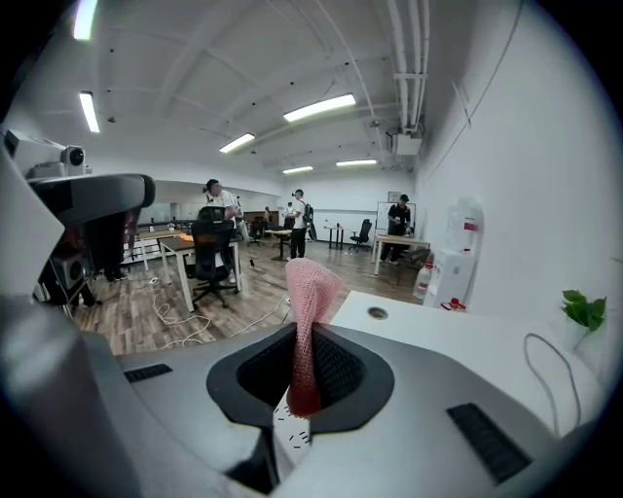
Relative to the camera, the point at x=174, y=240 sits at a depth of 167 centimeters.
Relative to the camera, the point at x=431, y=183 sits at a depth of 231 centimeters.
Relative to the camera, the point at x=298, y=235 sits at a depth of 333 centimeters.
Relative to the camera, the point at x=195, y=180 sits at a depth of 366 centimeters.
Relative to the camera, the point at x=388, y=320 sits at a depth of 38 centimeters.
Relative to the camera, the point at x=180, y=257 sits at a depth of 125 centimeters.
